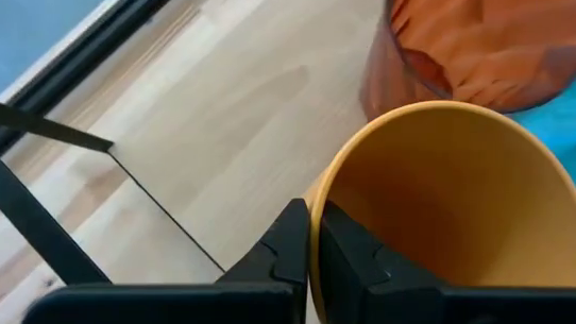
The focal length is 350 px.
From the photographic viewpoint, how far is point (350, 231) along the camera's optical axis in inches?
3.23

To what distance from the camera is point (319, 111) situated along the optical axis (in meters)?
0.265

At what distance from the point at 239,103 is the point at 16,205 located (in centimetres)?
16.5

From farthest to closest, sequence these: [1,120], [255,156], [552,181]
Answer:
[255,156] > [1,120] > [552,181]

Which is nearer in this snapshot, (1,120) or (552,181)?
(552,181)

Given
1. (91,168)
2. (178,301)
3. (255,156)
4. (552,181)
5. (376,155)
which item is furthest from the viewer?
(91,168)

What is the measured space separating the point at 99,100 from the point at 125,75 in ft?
0.105

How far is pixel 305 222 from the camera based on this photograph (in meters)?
0.086

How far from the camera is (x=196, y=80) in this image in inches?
10.22

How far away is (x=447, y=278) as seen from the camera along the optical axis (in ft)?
0.443

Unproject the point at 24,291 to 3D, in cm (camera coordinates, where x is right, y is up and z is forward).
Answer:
(-22.0, -10.8, 28.4)

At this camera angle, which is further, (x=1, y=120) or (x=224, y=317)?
(x=1, y=120)

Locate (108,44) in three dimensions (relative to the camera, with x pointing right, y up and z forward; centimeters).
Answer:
(-16.0, 10.6, 30.3)

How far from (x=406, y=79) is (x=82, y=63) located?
0.917ft

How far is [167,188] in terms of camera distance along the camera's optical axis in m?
0.259

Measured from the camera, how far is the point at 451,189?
5.13 inches

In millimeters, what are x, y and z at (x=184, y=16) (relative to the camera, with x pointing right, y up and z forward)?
(-96, 135, 314)

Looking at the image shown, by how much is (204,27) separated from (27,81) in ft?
0.529

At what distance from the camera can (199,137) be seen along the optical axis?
0.851ft

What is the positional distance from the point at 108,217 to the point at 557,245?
30.1cm

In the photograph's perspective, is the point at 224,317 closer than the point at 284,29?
Yes

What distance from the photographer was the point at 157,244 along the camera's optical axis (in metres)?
0.289

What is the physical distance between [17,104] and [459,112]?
34.3 cm
